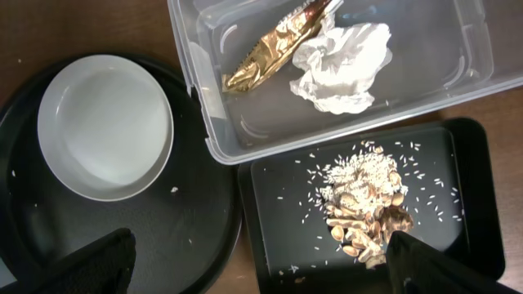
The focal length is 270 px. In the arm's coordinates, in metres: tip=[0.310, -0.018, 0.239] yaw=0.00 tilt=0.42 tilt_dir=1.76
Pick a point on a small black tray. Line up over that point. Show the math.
Small black tray: at (449, 155)
Spot straight below the gripper: (276, 171)
Offset right in the picture: about 0.209 m
Offset up in the picture: about 0.022 m
Picture right, in the arm's axes = (cos(yaw), sin(yaw)) = (cos(0.00), sin(0.00)) = (1.000, 0.000)
Picture up, in the arm's axes = (-sin(yaw), cos(yaw)) = (0.000, 1.000)
Move = offset right * picture right + offset up * picture up = 0.209 * (1.000, 0.000) + 0.022 * (0.000, 1.000) = (0.209, 0.022) m
Target = tip + move = (0.310, -0.018) + (0.209, 0.022) = (0.519, 0.004) m
Distance to move = sqrt(0.209^2 + 0.022^2) = 0.210 m
Already lined up (within 0.02 m)? 0.210 >= 0.02, so no
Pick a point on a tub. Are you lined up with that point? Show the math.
Tub: at (458, 73)
Spot straight below the gripper: (276, 171)
Offset right in the picture: about 0.215 m
Offset up in the picture: about 0.119 m
Picture right, in the arm's axes = (cos(yaw), sin(yaw)) = (cos(0.00), sin(0.00)) = (1.000, 0.000)
Picture up, in the arm's axes = (-sin(yaw), cos(yaw)) = (0.000, 1.000)
Move = offset right * picture right + offset up * picture up = 0.215 * (1.000, 0.000) + 0.119 * (0.000, 1.000) = (0.215, 0.119) m
Target = tip + move = (0.310, -0.018) + (0.215, 0.119) = (0.525, 0.101) m
Distance to move = sqrt(0.215^2 + 0.119^2) = 0.246 m
Lined up (within 0.02 m)? 0.246 >= 0.02, so no
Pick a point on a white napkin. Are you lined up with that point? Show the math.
White napkin: at (343, 55)
Spot straight below the gripper: (276, 171)
Offset right in the picture: about 0.070 m
Offset up in the picture: about 0.127 m
Picture right, in the arm's axes = (cos(yaw), sin(yaw)) = (cos(0.00), sin(0.00)) = (1.000, 0.000)
Picture up, in the arm's axes = (-sin(yaw), cos(yaw)) = (0.000, 1.000)
Move = offset right * picture right + offset up * picture up = 0.070 * (1.000, 0.000) + 0.127 * (0.000, 1.000) = (0.070, 0.127) m
Target = tip + move = (0.310, -0.018) + (0.070, 0.127) = (0.380, 0.109) m
Distance to move = sqrt(0.070^2 + 0.127^2) = 0.145 m
Lined up (within 0.02 m)? 0.145 >= 0.02, so no
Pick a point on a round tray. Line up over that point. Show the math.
Round tray: at (188, 237)
Spot straight below the gripper: (276, 171)
Offset right in the picture: about -0.117 m
Offset up in the picture: about -0.089 m
Picture right, in the arm's axes = (cos(yaw), sin(yaw)) = (cos(0.00), sin(0.00)) = (1.000, 0.000)
Picture up, in the arm's axes = (-sin(yaw), cos(yaw)) = (0.000, 1.000)
Move = offset right * picture right + offset up * picture up = -0.117 * (1.000, 0.000) + (-0.089) * (0.000, 1.000) = (-0.117, -0.089) m
Target = tip + move = (0.310, -0.018) + (-0.117, -0.089) = (0.193, -0.107) m
Distance to move = sqrt((-0.117)^2 + (-0.089)^2) = 0.147 m
Already lined up (within 0.02 m)? 0.147 >= 0.02, so no
